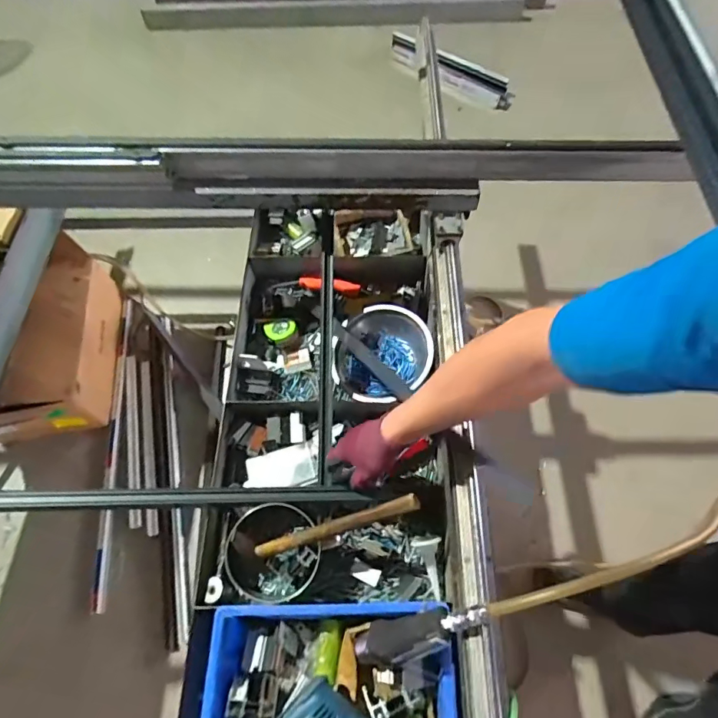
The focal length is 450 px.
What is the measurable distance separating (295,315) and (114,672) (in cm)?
99.7

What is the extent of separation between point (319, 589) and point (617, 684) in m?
0.897

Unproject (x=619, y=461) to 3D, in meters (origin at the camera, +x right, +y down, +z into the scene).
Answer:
(0.774, 0.303, 1.301)

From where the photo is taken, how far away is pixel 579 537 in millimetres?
1232

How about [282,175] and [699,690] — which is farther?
[699,690]

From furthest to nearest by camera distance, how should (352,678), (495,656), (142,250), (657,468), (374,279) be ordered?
(142,250)
(657,468)
(374,279)
(352,678)
(495,656)

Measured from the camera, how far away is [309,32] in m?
2.377

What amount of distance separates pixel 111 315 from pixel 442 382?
1.326m

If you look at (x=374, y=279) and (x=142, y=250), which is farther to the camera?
(x=142, y=250)

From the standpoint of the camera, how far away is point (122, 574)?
1.241 m

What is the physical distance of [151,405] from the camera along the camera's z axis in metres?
1.435

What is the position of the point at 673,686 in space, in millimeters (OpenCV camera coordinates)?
(777, 809, 1079)

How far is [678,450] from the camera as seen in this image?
1.256 meters

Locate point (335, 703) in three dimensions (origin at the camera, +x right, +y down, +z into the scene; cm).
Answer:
(-3.1, 45.6, 59.6)

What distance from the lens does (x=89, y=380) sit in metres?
1.320

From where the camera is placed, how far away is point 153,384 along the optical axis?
1.466 meters

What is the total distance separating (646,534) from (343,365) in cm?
99.7

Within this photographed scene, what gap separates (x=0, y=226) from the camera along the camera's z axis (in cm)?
103.8

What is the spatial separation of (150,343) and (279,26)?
6.023 ft

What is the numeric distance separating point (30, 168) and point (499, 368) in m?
0.835

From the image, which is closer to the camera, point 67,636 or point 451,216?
point 451,216

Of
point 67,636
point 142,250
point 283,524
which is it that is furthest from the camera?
point 142,250

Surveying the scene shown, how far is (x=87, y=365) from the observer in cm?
131.6
